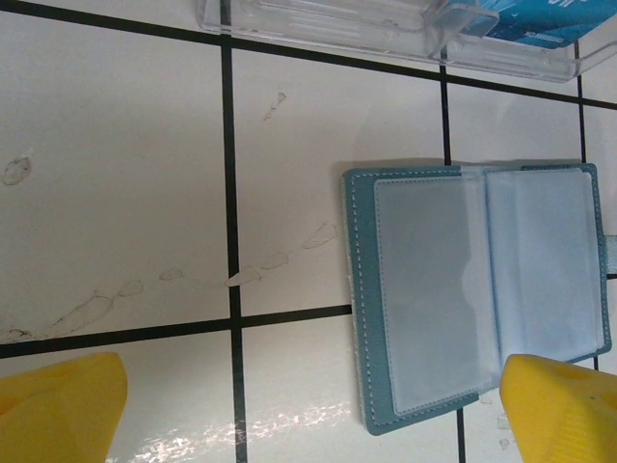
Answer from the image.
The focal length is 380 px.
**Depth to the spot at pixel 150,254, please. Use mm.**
123

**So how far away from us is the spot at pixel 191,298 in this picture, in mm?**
127

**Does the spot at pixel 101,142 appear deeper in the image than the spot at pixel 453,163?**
nope

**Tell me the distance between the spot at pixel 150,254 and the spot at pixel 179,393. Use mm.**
47

